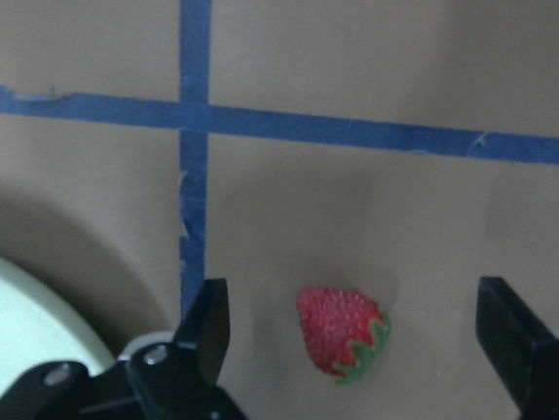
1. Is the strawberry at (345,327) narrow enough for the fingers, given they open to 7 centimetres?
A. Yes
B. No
A
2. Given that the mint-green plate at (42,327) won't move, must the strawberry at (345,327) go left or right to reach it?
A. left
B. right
A
